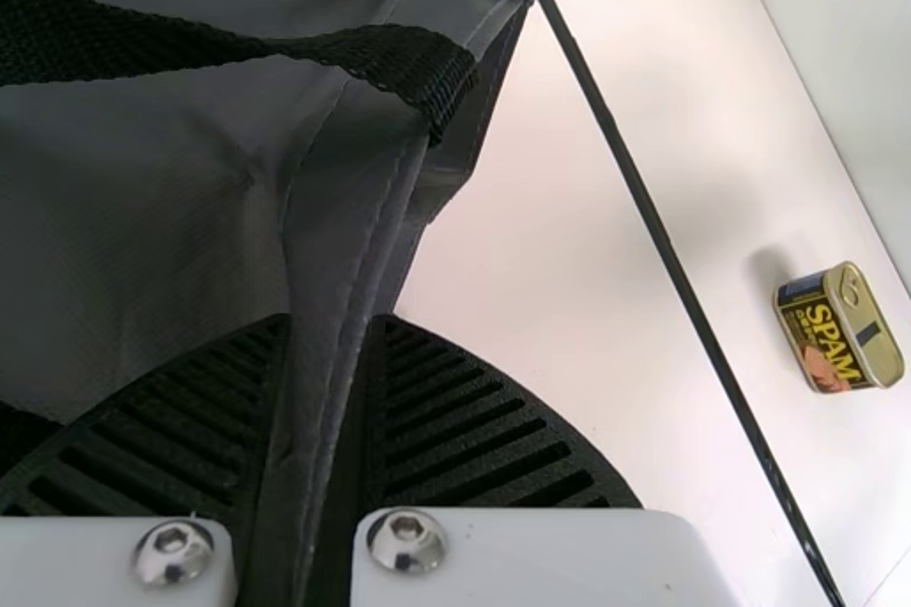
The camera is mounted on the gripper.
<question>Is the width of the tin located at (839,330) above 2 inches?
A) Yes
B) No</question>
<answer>A</answer>
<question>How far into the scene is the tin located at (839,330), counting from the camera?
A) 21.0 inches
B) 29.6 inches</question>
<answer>A</answer>
